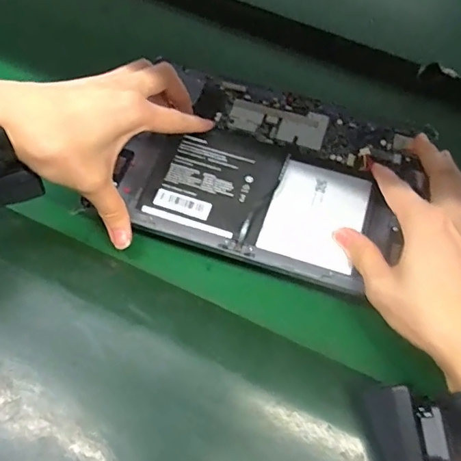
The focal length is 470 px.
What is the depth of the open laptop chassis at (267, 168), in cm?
38.0
